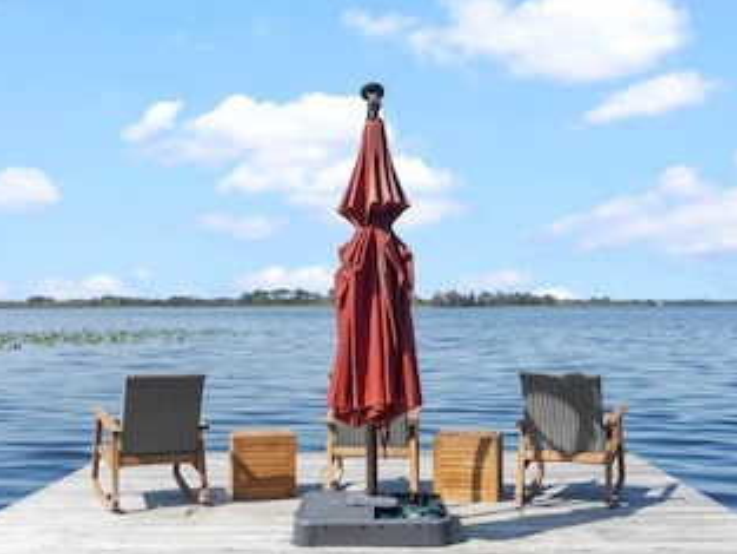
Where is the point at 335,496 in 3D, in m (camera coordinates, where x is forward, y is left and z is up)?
(7.72, 0.23, -1.54)

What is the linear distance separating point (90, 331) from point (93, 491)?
6253cm

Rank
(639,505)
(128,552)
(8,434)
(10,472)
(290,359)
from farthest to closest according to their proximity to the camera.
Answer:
(290,359) > (8,434) > (10,472) > (639,505) > (128,552)

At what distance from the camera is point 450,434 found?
8.73m

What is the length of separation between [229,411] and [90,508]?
12742 millimetres

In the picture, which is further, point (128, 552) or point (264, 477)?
point (264, 477)

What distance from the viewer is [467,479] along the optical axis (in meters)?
8.75

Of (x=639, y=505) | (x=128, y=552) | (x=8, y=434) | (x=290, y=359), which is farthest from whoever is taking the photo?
(x=290, y=359)

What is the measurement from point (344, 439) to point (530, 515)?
1.57 metres

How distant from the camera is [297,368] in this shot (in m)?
33.7

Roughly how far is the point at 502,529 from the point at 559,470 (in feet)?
9.45

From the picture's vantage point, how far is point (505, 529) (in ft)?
25.3

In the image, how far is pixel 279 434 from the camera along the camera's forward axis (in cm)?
888

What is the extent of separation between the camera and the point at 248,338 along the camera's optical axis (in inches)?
2344

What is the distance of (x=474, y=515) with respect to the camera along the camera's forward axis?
820 cm

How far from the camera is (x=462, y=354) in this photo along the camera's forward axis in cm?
4347

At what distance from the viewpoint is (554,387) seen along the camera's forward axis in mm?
8311

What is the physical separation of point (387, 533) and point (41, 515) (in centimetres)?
282

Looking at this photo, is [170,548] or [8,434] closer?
[170,548]

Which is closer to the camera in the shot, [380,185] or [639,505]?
[380,185]

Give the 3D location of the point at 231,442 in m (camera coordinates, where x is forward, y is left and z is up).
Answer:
(8.78, 1.09, -1.32)

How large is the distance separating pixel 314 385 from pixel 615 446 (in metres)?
19.4

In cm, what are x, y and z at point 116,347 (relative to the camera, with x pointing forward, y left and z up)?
(4708, 1076, -304)
